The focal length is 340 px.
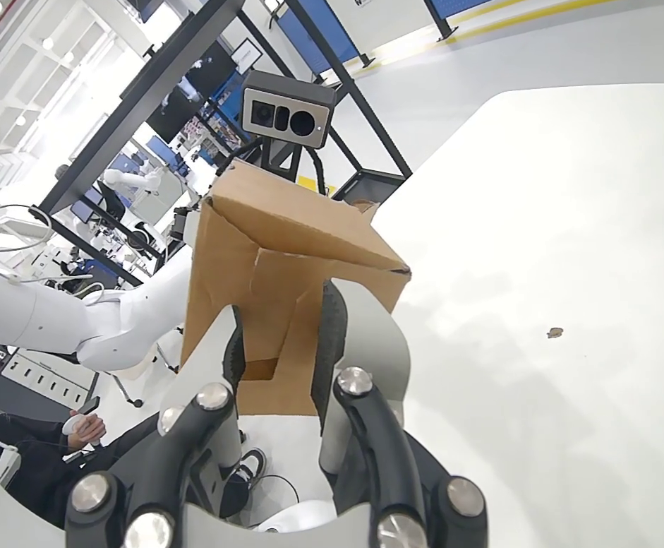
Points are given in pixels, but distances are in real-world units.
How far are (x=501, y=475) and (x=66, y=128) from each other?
19.319ft

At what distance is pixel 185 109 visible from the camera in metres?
2.759

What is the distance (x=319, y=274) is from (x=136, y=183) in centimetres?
251.9

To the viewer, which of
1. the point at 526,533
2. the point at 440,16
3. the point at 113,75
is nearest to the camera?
the point at 526,533

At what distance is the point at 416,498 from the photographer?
0.207 feet

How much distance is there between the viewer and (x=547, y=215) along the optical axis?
0.434 metres

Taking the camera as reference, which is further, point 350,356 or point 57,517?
point 57,517

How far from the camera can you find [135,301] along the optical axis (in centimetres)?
44.5

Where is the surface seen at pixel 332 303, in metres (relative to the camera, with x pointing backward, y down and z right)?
(-0.114, 0.011, -0.001)

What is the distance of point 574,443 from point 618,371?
0.230 feet

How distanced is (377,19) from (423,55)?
507 millimetres

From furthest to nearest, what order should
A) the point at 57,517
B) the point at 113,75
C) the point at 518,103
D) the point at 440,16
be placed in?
the point at 113,75
the point at 440,16
the point at 57,517
the point at 518,103

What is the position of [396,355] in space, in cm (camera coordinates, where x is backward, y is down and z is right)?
(-9.6, 2.4, 1.7)

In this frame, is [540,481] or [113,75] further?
[113,75]

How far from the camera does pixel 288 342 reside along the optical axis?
141mm

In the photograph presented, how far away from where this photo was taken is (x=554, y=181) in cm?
45.9

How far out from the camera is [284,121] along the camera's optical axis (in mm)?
265

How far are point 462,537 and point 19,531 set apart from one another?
35.8 cm

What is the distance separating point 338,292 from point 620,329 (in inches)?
12.61

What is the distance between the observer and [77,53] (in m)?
4.040

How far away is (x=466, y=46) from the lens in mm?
2475

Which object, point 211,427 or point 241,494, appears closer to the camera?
point 211,427

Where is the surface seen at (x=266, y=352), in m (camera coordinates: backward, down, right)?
(-0.140, 0.035, -0.029)
